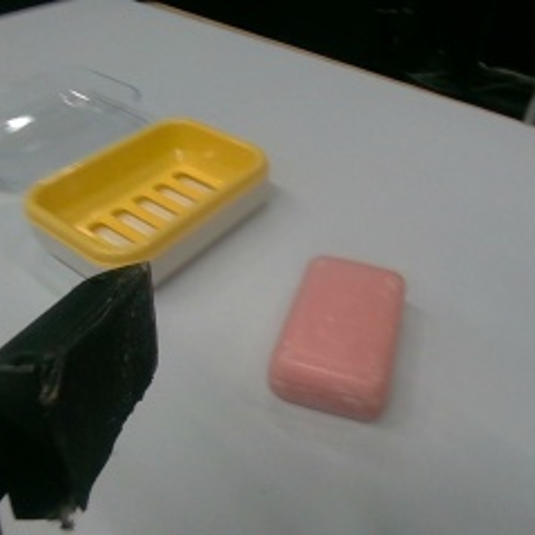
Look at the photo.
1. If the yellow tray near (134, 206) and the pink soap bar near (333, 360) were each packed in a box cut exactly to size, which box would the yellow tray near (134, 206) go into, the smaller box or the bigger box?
the bigger box
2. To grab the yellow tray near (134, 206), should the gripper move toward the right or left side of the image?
left
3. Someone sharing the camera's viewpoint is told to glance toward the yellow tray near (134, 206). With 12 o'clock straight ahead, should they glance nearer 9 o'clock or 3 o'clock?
9 o'clock
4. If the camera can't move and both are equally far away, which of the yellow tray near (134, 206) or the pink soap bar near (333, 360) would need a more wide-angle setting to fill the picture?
the yellow tray
